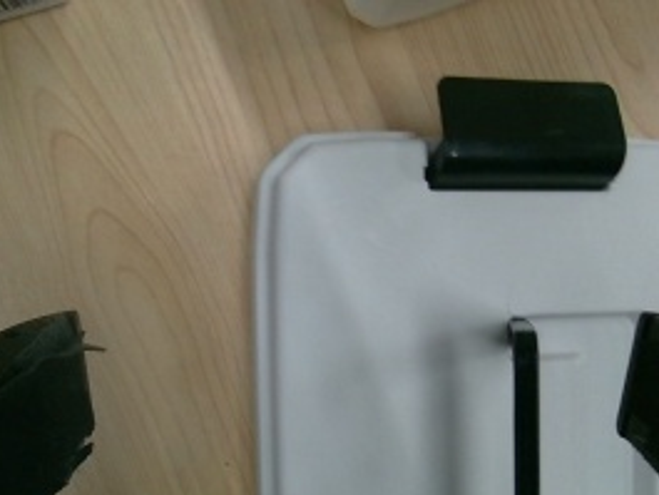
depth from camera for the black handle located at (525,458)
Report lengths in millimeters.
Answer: about 181 millimeters
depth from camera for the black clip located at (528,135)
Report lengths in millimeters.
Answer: about 175 millimeters
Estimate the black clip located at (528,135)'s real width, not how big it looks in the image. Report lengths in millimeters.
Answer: about 35 millimeters
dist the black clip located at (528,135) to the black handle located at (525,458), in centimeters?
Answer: about 10.7 centimeters
